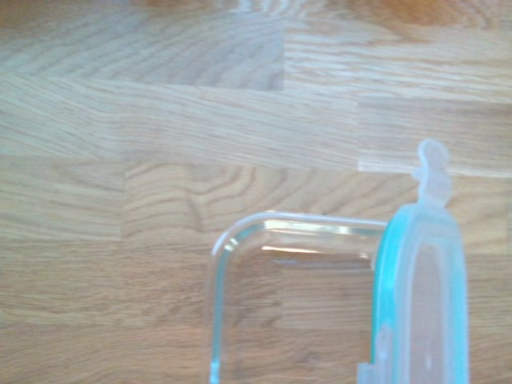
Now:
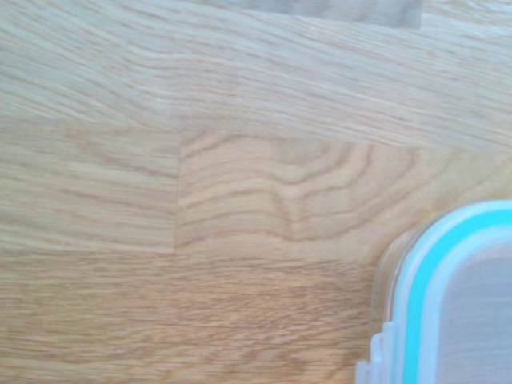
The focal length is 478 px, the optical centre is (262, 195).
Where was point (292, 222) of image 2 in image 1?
[201, 219]
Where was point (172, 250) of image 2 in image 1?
[120, 238]
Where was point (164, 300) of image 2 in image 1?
[115, 272]
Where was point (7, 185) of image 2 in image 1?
[15, 199]
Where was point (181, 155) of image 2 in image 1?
[125, 177]
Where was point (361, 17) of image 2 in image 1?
[244, 84]
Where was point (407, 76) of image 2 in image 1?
[277, 121]
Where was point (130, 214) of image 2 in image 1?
[93, 216]
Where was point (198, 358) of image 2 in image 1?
[139, 310]
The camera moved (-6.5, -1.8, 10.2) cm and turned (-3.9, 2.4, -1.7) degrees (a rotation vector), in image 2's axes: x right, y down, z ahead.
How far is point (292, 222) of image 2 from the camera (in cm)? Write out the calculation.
Same point in image 1: (201, 219)
Lens distortion: small
Without the rotation = (201, 219) rotated by (3.9, -2.4, 1.7) degrees = (180, 184)
Shift in x = 180 − 292 = -112 px
Pixels from centre = 180 − 262 = -82 px
Depth = (focal length × move right − pixels from centre × move ahead) ÷ shift = (478 × (-6.5) − (-82) × 10.2) ÷ (-112) = (-3107 − (-836.4)) ÷ (-112) = -2270.6 ÷ (-112) = 20.3 cm
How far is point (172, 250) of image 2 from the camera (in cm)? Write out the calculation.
Same point in image 1: (120, 238)
Lens distortion: small
Without the rotation = (120, 238) rotated by (3.9, -2.4, 1.7) degrees = (98, 201)
Shift in x = 98 − 172 = -74 px
Pixels from centre = 98 − 262 = -164 px
Depth = (focal length × move right − pixels from centre × move ahead) ÷ shift = (478 × (-6.5) − (-164) × 10.2) ÷ (-74) = (-3107 − (-1672.8)) ÷ (-74) = -1434.2 ÷ (-74) = 19.4 cm
